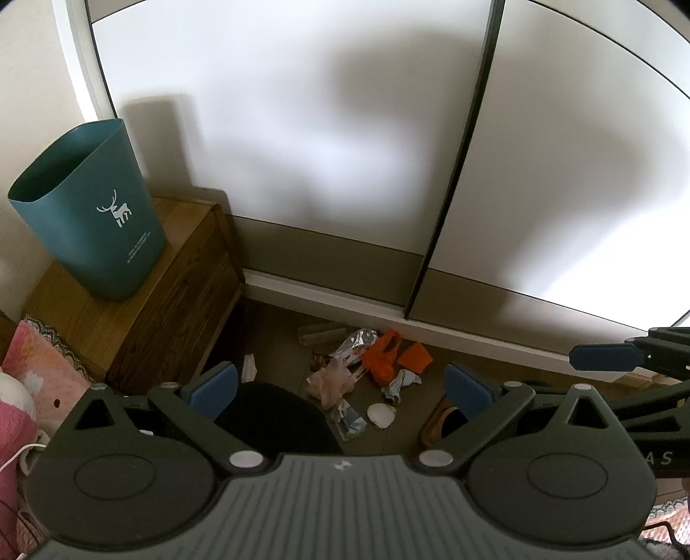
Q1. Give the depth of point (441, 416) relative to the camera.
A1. 27.2 inches

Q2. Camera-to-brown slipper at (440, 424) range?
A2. 26.4 inches

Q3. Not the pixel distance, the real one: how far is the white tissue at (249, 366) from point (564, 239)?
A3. 28.9 inches

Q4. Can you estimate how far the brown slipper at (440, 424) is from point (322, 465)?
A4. 27.9 inches

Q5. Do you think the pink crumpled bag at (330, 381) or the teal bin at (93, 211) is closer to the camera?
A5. The teal bin

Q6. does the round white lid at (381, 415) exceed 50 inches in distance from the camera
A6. Nope

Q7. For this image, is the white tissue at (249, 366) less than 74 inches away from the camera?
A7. Yep

